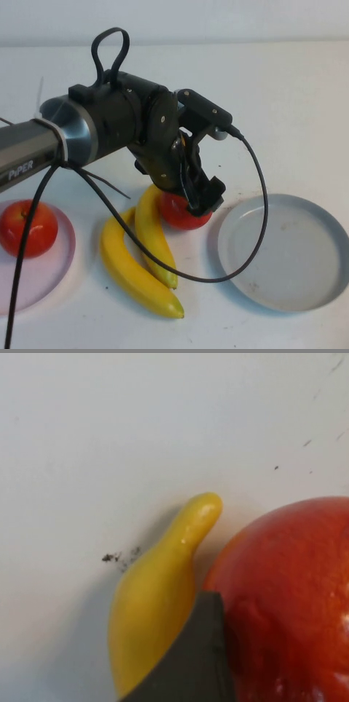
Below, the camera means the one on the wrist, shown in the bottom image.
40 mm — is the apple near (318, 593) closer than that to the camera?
no
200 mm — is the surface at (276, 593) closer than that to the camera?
yes
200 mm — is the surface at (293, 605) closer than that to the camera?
yes
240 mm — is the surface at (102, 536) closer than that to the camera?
yes
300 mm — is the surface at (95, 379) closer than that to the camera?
yes
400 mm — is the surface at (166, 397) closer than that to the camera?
yes
